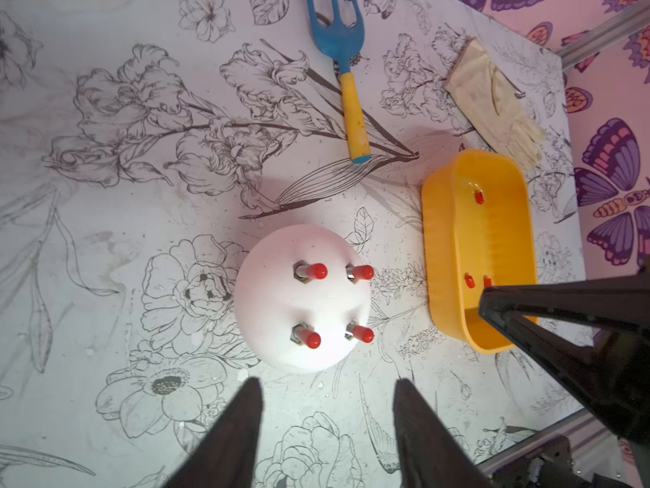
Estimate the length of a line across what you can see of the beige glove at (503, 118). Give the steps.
Actual size ≈ 24.7 cm
Endpoints: (457, 59), (538, 163)
Size in pixels = √((538 - 457)² + (163 - 59)²) = 132 px
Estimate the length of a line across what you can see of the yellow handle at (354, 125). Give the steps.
Actual size ≈ 10.7 cm
Endpoints: (346, 72), (361, 163)
Size in pixels = √((361 - 346)² + (163 - 72)²) = 92 px
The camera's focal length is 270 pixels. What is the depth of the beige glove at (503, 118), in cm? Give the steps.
Depth = focal length · actual size / size in pixels = 270 · 24.7 / 132 = 50.5 cm
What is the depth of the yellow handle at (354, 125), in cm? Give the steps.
Depth = focal length · actual size / size in pixels = 270 · 10.7 / 92 = 31.4 cm
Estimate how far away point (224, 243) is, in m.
0.276
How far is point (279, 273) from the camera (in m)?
0.194
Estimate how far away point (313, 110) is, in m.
0.335
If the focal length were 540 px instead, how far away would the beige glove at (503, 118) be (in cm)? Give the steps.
Depth = focal length · actual size / size in pixels = 540 · 24.7 / 132 = 101.0 cm
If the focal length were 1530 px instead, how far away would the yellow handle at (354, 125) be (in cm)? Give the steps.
Depth = focal length · actual size / size in pixels = 1530 · 10.7 / 92 = 177.9 cm
